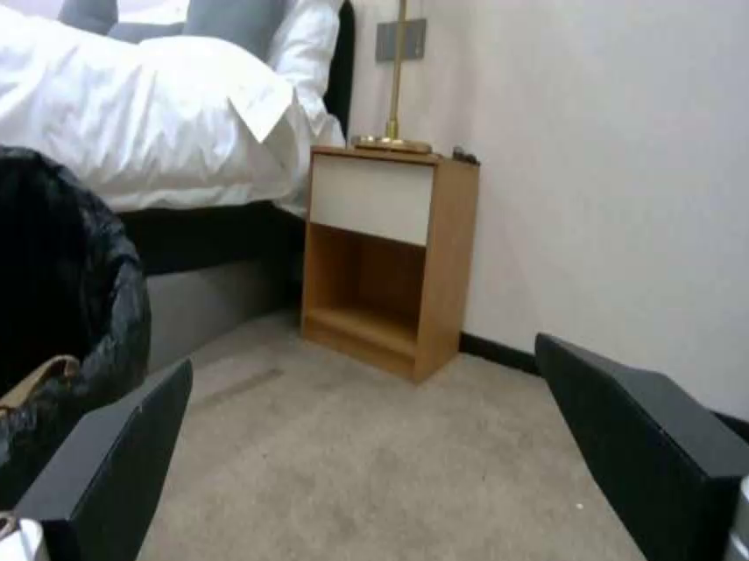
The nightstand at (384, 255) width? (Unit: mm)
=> 495 millimeters
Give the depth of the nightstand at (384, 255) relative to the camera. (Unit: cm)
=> 146.1 centimeters
